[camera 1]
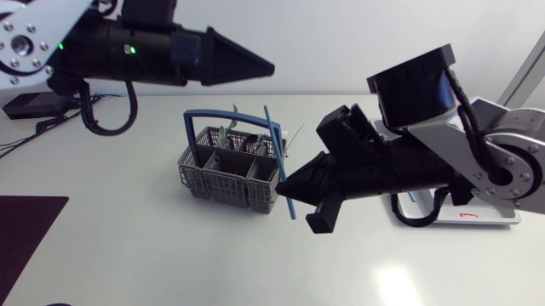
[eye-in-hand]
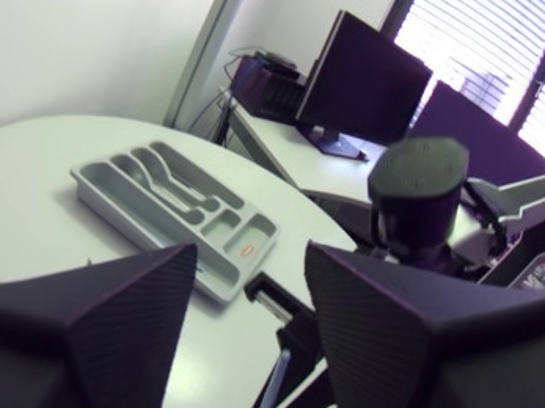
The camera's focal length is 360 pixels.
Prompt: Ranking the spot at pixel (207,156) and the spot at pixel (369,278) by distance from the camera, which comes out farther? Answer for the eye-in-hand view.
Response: Of the spot at pixel (207,156) and the spot at pixel (369,278), the one sitting further away is the spot at pixel (207,156).

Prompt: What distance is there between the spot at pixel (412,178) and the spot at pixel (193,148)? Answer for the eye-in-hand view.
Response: The estimated distance from the spot at pixel (193,148) to the spot at pixel (412,178) is 84.2 cm.

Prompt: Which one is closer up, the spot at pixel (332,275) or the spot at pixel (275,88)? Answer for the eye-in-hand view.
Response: Comparing how far the spot at pixel (332,275) and the spot at pixel (275,88) are from the camera, the nearer is the spot at pixel (332,275).

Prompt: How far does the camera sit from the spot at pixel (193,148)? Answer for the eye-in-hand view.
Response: Along the camera's viewing axis, the spot at pixel (193,148) is 97.2 cm out.

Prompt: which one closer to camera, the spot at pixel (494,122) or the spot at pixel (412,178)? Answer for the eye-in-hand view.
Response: Comparing how far the spot at pixel (494,122) and the spot at pixel (412,178) are from the camera, the nearer is the spot at pixel (412,178).

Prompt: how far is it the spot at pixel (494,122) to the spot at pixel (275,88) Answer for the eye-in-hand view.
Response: Between the spot at pixel (494,122) and the spot at pixel (275,88), the distance is 117.1 cm.

